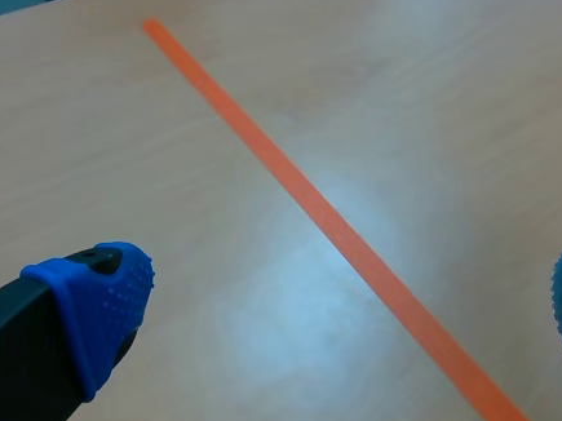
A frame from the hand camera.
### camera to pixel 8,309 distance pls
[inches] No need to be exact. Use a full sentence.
In camera coordinates, pixel 8,309 has a depth of 3 inches.

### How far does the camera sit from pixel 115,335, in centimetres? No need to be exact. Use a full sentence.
In this image, the depth of pixel 115,335 is roughly 10 centimetres.

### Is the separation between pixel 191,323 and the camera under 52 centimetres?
yes

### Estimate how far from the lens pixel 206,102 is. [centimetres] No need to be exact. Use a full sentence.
Pixel 206,102 is at a depth of 43 centimetres.

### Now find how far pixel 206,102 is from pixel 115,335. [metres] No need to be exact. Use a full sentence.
Measured in 3D, the distance from pixel 115,335 to pixel 206,102 is 0.35 metres.

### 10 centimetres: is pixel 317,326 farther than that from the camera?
yes

